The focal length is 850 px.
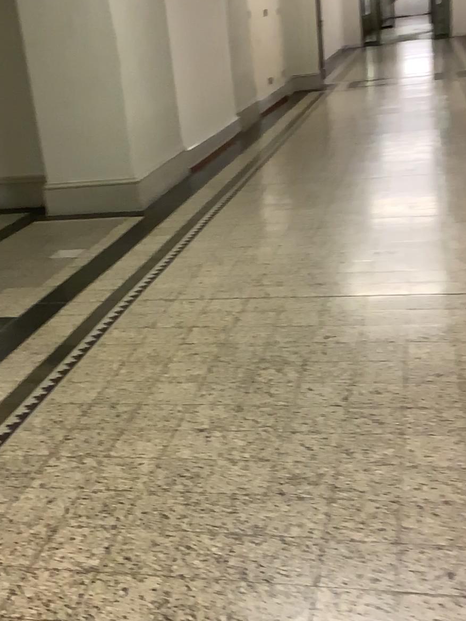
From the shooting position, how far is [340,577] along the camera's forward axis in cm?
221

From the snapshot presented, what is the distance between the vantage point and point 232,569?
228cm

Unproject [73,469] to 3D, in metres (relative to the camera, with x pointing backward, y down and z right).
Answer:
(-2.86, 0.54, -0.54)

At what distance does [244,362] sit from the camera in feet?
11.7

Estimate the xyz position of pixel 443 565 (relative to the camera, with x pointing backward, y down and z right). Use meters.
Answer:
(-2.21, 0.65, 0.54)

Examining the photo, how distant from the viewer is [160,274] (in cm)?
484

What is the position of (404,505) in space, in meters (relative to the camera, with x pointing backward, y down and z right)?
(-2.49, 0.56, 0.49)

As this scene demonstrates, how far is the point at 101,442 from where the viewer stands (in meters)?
3.03

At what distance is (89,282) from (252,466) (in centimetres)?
233

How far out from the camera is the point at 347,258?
4.75 metres

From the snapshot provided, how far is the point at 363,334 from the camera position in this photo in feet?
12.2

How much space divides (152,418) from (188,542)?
81 centimetres

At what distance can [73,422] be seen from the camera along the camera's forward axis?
10.5ft

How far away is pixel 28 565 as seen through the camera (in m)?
2.37
